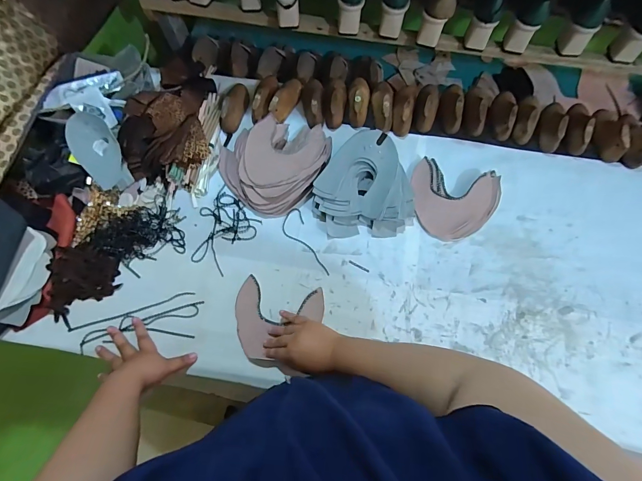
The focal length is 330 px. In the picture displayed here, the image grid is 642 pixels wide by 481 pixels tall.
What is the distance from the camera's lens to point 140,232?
0.696 m

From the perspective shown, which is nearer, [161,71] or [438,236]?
[438,236]

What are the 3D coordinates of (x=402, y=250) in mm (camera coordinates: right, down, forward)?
(167, 21, 686)

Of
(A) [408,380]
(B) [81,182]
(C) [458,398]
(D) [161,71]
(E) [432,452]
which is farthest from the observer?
(D) [161,71]

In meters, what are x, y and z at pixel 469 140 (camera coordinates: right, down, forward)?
(0.340, -0.229, 0.763)

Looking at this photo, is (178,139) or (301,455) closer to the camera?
(301,455)

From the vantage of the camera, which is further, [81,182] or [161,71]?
[161,71]

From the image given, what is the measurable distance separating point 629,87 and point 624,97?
2.7 cm

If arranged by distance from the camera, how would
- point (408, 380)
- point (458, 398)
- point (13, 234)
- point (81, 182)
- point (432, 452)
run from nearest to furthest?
point (432, 452) < point (458, 398) < point (408, 380) < point (13, 234) < point (81, 182)

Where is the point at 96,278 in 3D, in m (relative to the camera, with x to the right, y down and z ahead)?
(-0.439, 0.075, 0.658)

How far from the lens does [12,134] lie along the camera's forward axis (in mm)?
710

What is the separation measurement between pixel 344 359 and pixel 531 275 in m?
0.421

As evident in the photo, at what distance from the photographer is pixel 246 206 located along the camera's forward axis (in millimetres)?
727

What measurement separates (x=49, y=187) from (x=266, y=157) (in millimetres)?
444

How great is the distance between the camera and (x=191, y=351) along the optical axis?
62.0 cm

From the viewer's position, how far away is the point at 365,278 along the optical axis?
2.190 feet

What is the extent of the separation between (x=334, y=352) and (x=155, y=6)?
2.972 ft

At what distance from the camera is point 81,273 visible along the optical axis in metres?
0.655

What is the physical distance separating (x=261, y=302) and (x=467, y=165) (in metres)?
0.532

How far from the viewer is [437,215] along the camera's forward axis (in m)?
0.705

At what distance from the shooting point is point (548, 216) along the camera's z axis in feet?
2.317

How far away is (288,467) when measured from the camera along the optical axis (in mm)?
245

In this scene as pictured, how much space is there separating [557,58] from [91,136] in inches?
40.35
